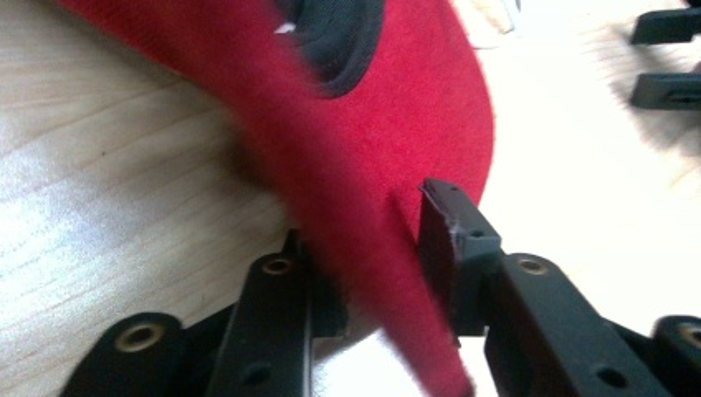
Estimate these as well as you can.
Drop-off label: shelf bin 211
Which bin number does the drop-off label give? The label gives bin 211.
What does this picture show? A black gripper is positioned around a red fabric item with a dark inner part, above a light wood-grain surface.
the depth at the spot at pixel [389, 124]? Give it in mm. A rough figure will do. about 142mm
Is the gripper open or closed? Partly open, around red fabric
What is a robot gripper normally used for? It is used for grasping, holding and moving objects.
